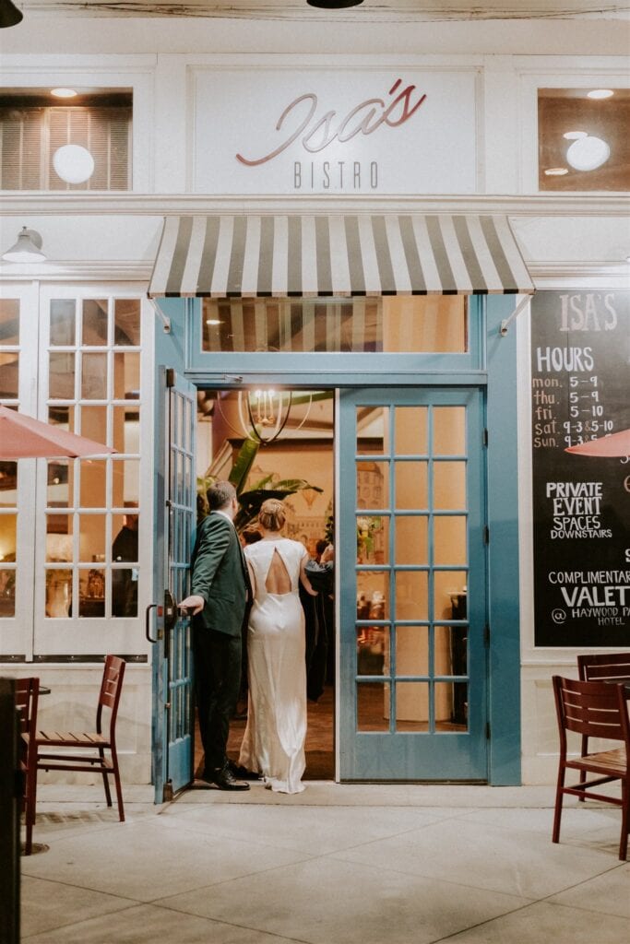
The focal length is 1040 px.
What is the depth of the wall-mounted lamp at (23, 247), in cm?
678.1
